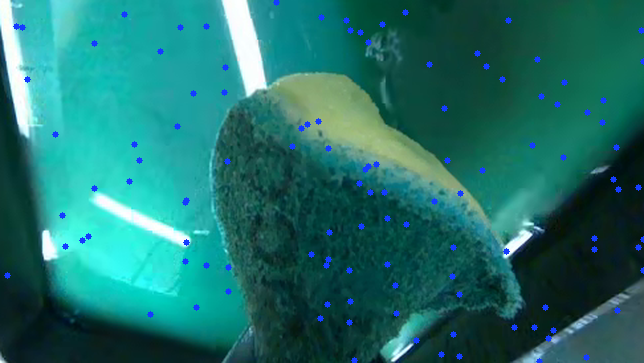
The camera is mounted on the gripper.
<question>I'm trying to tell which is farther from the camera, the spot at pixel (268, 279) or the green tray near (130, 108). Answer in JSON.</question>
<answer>{"estimate": "green tray near (130, 108)"}</answer>
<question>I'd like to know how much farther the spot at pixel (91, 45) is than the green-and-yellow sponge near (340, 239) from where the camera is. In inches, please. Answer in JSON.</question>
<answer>{"estimate_in": 2.0}</answer>
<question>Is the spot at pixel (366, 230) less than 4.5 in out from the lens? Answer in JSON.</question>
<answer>{"estimate": true}</answer>
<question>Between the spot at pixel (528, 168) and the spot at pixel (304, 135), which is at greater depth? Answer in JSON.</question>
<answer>{"estimate": "spot at pixel (528, 168)"}</answer>
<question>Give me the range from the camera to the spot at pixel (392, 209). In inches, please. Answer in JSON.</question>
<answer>{"estimate_in": 2.6}</answer>
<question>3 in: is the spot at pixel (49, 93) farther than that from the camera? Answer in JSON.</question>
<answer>{"estimate": true}</answer>
